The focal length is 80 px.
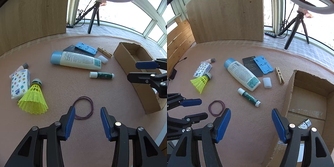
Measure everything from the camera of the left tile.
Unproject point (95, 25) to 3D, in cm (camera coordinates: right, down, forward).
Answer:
(7.3, -39.0, 42.4)

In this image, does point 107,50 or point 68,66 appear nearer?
point 68,66

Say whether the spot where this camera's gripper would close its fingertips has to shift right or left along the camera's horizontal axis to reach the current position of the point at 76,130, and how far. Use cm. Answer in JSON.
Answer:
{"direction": "left", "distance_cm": 2.2}

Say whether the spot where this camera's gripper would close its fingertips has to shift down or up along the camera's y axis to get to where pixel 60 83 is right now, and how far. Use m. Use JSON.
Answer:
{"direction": "up", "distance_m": 0.041}

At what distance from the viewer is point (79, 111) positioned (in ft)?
0.55

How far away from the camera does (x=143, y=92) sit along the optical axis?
186 millimetres

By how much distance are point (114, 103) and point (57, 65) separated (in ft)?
0.62

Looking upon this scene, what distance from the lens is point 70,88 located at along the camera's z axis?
189 millimetres

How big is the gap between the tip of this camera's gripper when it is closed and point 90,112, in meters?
0.05

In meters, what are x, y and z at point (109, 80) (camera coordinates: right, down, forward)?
(0.074, -0.009, 0.219)

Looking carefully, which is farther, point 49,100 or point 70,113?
point 49,100

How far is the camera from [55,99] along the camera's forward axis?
17.1 centimetres

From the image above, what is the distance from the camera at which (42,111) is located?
0.15 metres

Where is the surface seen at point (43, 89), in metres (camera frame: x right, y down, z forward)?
(-0.100, 0.014, 0.177)

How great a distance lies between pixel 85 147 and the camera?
129mm

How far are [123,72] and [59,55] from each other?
0.693 feet

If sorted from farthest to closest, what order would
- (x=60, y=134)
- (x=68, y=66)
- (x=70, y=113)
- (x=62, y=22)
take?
(x=62, y=22) → (x=68, y=66) → (x=70, y=113) → (x=60, y=134)

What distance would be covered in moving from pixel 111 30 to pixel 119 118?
1.747ft

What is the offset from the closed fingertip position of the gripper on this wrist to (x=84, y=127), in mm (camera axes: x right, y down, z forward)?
(-6, 54, 23)

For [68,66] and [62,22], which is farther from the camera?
[62,22]

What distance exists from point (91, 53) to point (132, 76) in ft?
0.57

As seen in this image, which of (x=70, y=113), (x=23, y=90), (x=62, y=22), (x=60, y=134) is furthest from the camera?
(x=62, y=22)

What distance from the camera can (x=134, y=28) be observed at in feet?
1.81

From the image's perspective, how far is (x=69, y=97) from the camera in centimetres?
17.9

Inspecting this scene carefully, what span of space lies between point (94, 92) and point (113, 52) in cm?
19.9

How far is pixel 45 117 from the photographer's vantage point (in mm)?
148

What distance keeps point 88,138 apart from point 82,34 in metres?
0.40
